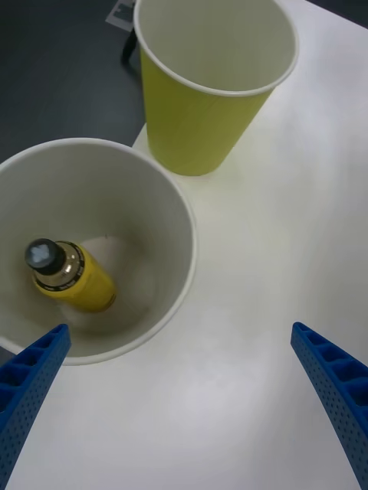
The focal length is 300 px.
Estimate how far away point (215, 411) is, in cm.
45.0
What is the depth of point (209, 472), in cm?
42.6
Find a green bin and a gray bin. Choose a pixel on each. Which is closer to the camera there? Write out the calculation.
Green bin: at (195, 129), depth: about 41.7 cm
Gray bin: at (149, 211), depth: about 37.4 cm
Compare the depths: 37.4 < 41.7
Answer: gray bin
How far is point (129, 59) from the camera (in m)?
1.553
